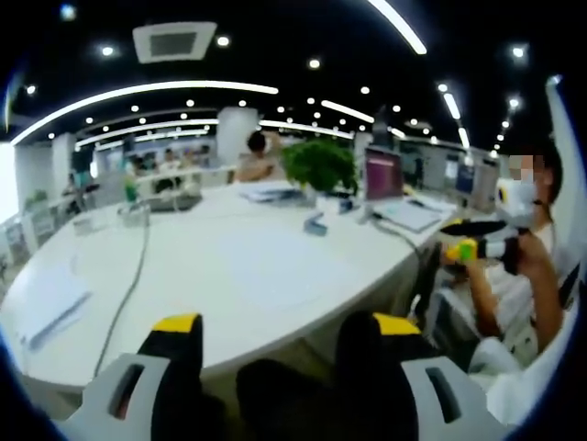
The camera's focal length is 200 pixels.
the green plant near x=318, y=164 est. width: 285 millimetres
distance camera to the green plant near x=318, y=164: 704 millimetres
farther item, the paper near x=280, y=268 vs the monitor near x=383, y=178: The monitor
